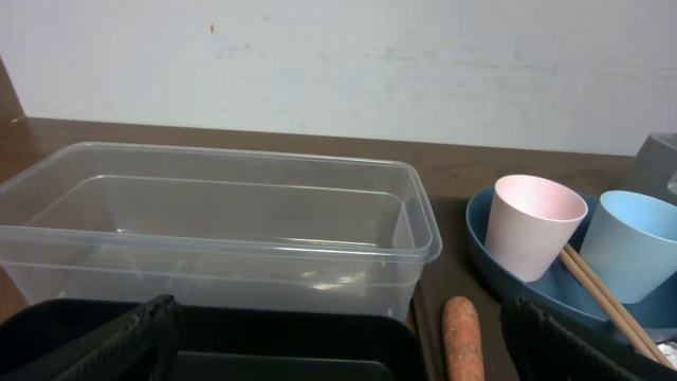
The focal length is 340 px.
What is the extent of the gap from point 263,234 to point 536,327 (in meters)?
0.309

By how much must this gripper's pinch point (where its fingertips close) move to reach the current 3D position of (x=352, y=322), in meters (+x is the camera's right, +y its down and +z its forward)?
(0.009, 0.054, 0.135)

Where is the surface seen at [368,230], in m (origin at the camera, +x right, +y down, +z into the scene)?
(0.028, 0.040, 0.356)

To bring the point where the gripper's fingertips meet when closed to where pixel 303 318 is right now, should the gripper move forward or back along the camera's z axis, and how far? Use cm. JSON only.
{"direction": "forward", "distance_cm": 13.4}

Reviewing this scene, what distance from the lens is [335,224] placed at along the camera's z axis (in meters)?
0.356

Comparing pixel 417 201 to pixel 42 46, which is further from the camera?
pixel 42 46

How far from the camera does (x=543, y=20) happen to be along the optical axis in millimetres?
513

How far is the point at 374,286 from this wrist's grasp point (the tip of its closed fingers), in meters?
0.144

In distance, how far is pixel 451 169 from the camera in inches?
20.96

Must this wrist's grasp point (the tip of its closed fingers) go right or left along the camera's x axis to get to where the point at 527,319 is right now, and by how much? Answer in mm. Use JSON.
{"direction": "right", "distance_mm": 48}

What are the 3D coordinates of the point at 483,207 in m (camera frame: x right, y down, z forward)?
(0.158, 0.019, 0.381)

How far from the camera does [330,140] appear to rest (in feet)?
1.967

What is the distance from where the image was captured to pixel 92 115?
1.959 ft

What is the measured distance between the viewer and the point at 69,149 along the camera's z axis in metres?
0.301

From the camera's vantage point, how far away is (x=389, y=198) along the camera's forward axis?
1.096ft

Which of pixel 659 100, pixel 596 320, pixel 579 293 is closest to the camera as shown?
pixel 596 320

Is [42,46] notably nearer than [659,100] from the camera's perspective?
Yes

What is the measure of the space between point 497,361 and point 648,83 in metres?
0.577

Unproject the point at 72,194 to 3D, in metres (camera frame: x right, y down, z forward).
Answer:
(-0.240, 0.003, 0.303)

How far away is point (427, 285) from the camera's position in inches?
12.66

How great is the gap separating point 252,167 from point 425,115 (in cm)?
36.9

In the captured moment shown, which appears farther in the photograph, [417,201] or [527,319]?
[417,201]

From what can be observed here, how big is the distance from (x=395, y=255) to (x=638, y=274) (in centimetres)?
23.5

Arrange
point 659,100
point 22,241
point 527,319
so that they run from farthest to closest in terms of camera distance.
point 659,100 > point 22,241 > point 527,319

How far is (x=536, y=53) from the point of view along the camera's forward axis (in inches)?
21.14

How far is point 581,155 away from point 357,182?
509 millimetres

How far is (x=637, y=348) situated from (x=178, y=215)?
0.383 m
